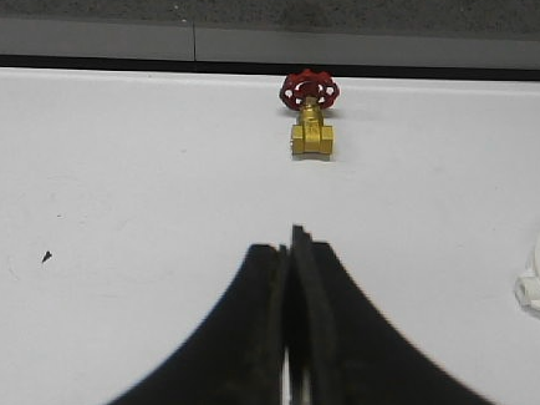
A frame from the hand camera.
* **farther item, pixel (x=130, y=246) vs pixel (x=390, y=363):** Pixel (x=130, y=246).
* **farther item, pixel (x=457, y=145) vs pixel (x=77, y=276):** Pixel (x=457, y=145).
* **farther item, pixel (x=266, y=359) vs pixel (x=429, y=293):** Pixel (x=429, y=293).
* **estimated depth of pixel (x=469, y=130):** 54 cm.
